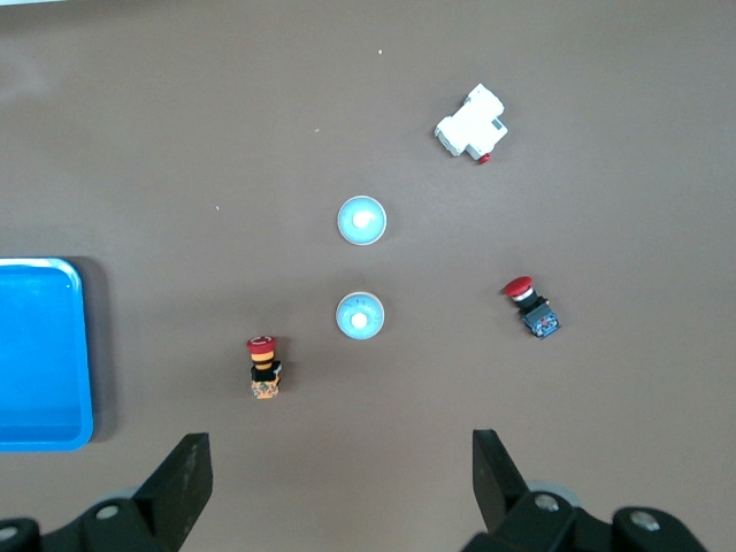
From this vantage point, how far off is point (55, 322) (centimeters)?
Somewhere near 61.1 centimeters.

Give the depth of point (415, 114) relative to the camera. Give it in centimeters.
Somewhere near 57.1 centimeters.

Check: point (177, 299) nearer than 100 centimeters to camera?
yes

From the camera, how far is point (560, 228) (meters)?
Its depth is about 0.581 meters.

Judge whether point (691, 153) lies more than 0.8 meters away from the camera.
no

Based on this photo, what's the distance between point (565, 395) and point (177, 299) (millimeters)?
Close to 545 millimeters.

